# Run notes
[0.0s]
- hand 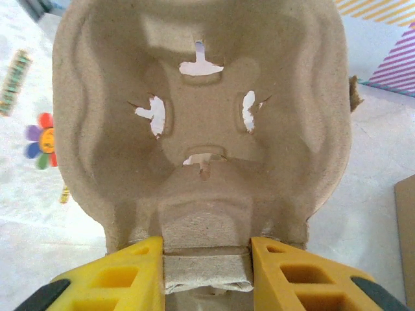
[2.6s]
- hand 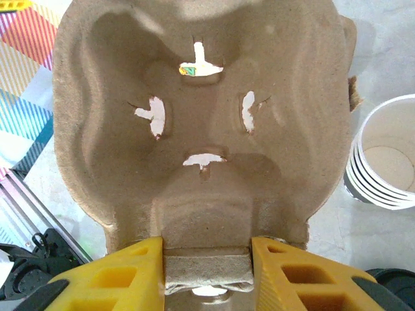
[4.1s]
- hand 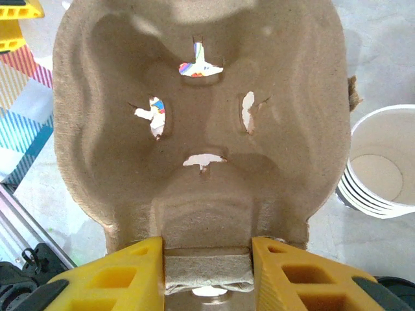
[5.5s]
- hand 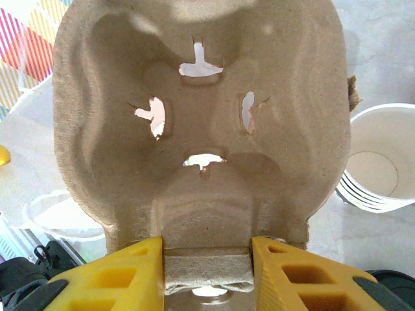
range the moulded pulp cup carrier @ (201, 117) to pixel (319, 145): 2.3 inches
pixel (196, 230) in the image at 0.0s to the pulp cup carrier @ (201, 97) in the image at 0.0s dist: 2.7 inches
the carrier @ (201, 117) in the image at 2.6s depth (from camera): 5.1 inches
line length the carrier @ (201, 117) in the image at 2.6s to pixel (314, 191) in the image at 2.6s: 2.6 inches
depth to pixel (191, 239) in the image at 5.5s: 3.5 inches
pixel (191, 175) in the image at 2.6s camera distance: 4.3 inches
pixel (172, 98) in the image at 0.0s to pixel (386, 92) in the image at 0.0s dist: 14.5 inches
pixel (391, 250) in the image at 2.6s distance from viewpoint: 13.2 inches
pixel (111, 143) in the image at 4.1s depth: 3.9 inches
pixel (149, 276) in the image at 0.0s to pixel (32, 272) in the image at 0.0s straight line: 12.4 inches
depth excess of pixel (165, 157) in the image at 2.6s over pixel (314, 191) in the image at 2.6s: 1.3 inches
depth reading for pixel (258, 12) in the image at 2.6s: 3.9 inches
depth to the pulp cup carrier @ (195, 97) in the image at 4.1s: 5.1 inches
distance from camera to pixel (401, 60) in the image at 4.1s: 15.4 inches
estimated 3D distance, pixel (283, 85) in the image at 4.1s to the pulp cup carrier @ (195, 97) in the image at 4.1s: 1.8 inches
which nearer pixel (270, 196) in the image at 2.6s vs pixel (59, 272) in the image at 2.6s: pixel (270, 196) in the image at 2.6s
